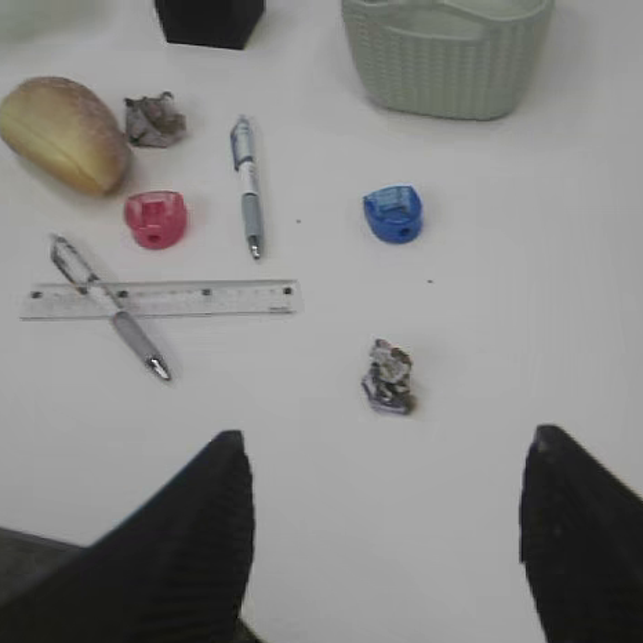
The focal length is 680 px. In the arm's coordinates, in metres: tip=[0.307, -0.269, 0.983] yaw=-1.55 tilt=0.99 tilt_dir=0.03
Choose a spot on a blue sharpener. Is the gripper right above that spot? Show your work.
Blue sharpener: pixel (392, 207)
Where the gripper would land: (380, 621)
Gap right in the image ~ 0.009 m
Gap up in the image ~ 0.247 m
Image right, in the arm's axes = (cos(yaw), sin(yaw)) = (cos(-1.55), sin(-1.55)) = (0.021, -1.000)
Image up, in the arm's axes = (-sin(yaw), cos(yaw)) = (1.000, 0.021)
Move = gap right * image right + gap up * image up = 0.009 * (0.021, -1.000) + 0.247 * (1.000, 0.021) = (0.247, -0.004) m
Target = tip + move = (0.307, -0.269) + (0.247, -0.004) = (0.554, -0.273) m
Length of the move = sqrt(0.247**2 + (-0.004)**2) = 0.247 m
Lined up (within 0.02 m)? 0.247 >= 0.02, so no
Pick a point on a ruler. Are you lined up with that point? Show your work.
Ruler: pixel (184, 297)
Where the gripper would land: (380, 621)
Gap right in the image ~ -0.121 m
Gap up in the image ~ 0.187 m
Image right, in the arm's axes = (cos(yaw), sin(yaw)) = (cos(-1.55), sin(-1.55)) = (0.021, -1.000)
Image up, in the arm's axes = (-sin(yaw), cos(yaw)) = (1.000, 0.021)
Move = gap right * image right + gap up * image up = -0.121 * (0.021, -1.000) + 0.187 * (1.000, 0.021) = (0.184, 0.125) m
Target = tip + move = (0.307, -0.269) + (0.184, 0.125) = (0.491, -0.144) m
Length of the move = sqrt(0.184**2 + 0.125**2) = 0.222 m
Lined up (within 0.02 m)? 0.222 >= 0.02, so no
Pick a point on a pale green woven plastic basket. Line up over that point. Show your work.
Pale green woven plastic basket: pixel (444, 58)
Where the gripper would land: (380, 621)
Gap right in the image ~ 0.047 m
Gap up in the image ~ 0.353 m
Image right, in the arm's axes = (cos(yaw), sin(yaw)) = (cos(-1.55), sin(-1.55)) = (0.021, -1.000)
Image up, in the arm's axes = (-sin(yaw), cos(yaw)) = (1.000, 0.021)
Move = gap right * image right + gap up * image up = 0.047 * (0.021, -1.000) + 0.353 * (1.000, 0.021) = (0.354, -0.040) m
Target = tip + move = (0.307, -0.269) + (0.354, -0.040) = (0.661, -0.309) m
Length of the move = sqrt(0.354**2 + (-0.040)**2) = 0.356 m
Already lined up (within 0.02 m)? 0.356 >= 0.02, so no
